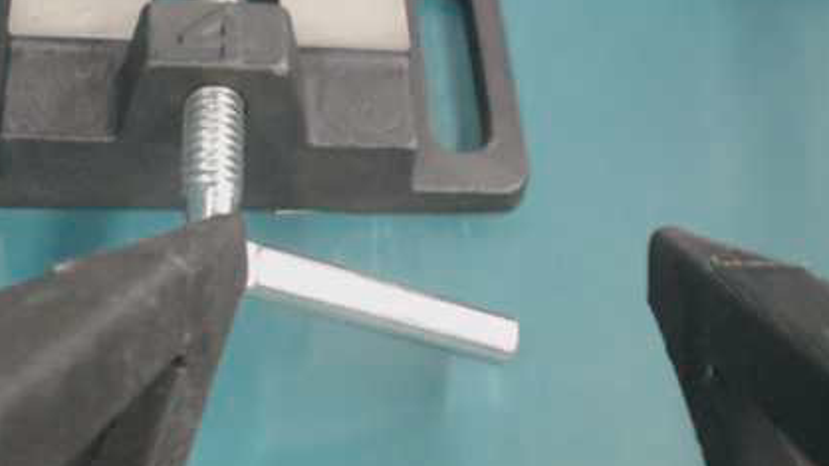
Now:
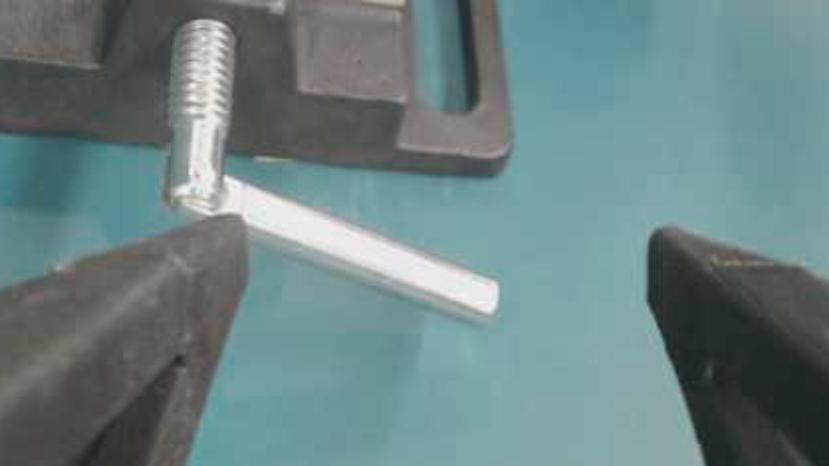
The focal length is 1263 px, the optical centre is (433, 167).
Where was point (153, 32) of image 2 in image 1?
[165, 100]
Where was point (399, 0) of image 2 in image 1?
[404, 46]
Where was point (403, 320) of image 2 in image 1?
[429, 361]
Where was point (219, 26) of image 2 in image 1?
[225, 92]
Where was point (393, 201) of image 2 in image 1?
[413, 243]
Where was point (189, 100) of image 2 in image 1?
[200, 168]
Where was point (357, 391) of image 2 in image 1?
[388, 436]
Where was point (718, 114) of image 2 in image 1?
[734, 127]
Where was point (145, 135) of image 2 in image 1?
[164, 200]
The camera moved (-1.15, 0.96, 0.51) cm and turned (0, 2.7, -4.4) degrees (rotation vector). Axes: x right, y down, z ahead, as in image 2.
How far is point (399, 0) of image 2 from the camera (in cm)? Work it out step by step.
Same point in image 1: (404, 46)
Lens distortion: small
With the camera's turn undone = (404, 46) rotated by (0, -2.7, 4.4) degrees = (354, 42)
Parallax in x = 354 - 399 = -45 px
Pixels from centre = 354 - 433 = -79 px
Depth = (focal length * move right - pixels from centre * move ahead) / parallax = (1263 * (-1.15) - (-79) * 0.51) / (-45) = (-1452.45 - (-40.29)) / (-45) = -1412.16 / (-45) = 31.4 cm
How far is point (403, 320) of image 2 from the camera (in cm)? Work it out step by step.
Same point in image 1: (429, 361)
Lens distortion: small
With the camera's turn undone = (429, 361) rotated by (0, -2.7, 4.4) degrees = (355, 358)
Parallax in x = 355 - 403 = -48 px
Pixels from centre = 355 - 433 = -78 px
Depth = (focal length * move right - pixels from centre * move ahead) / parallax = (1263 * (-1.15) - (-78) * 0.51) / (-48) = (-1452.45 - (-39.78)) / (-48) = -1412.67 / (-48) = 29.4 cm
